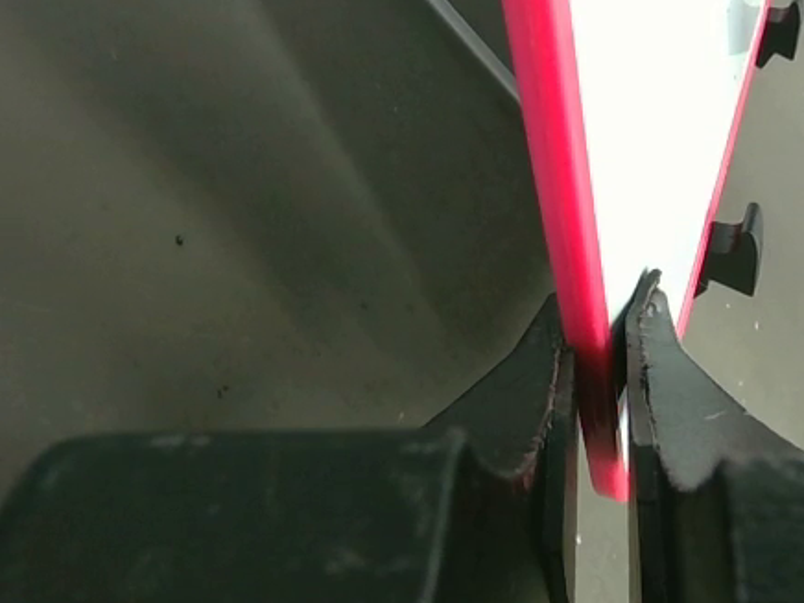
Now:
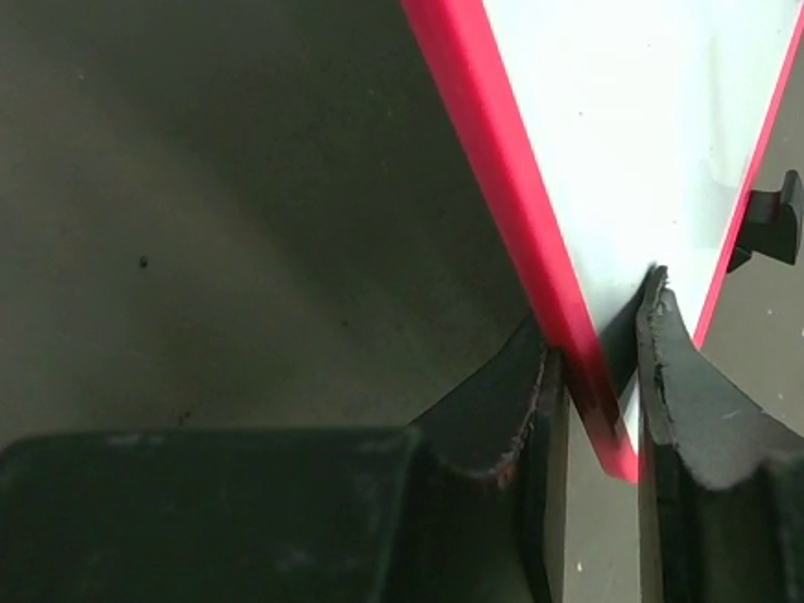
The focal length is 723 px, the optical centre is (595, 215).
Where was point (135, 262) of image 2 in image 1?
[171, 240]
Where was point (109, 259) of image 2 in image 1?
[147, 235]
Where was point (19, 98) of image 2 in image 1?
[58, 76]
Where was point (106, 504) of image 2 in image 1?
on the gripper
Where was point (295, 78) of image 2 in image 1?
[311, 70]
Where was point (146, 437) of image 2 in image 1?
on the gripper
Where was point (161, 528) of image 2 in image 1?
on the gripper
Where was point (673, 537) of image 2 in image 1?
on the gripper
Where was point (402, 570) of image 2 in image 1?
on the gripper
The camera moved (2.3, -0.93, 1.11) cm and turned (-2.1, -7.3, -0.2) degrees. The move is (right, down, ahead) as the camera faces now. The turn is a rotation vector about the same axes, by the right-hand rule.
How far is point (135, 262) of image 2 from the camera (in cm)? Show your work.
Same point in image 1: (171, 240)
Lens distortion: small
With the camera's turn undone = (171, 240) rotated by (2.1, 7.3, 0.2) degrees = (287, 211)
Parallax in x = 287 - 135 = 152 px
Pixels from centre = 287 - 595 = -308 px
Depth = (focal length · move right - pixels from centre · move ahead) / parallax = (723 · 2.3 - (-308) · 1.11) / 152 = (1662.9 - (-341.88)) / 152 = 2004.78 / 152 = 13.2 cm
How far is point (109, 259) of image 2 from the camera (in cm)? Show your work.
Same point in image 1: (147, 235)
Lens distortion: small
With the camera's turn undone = (147, 235) rotated by (2.1, 7.3, 0.2) degrees = (266, 207)
Parallax in x = 266 - 109 = 157 px
Pixels from centre = 266 - 595 = -329 px
Depth = (focal length · move right - pixels from centre · move ahead) / parallax = (723 · 2.3 - (-329) · 1.11) / 157 = (1662.9 - (-365.19)) / 157 = 2028.09 / 157 = 12.9 cm
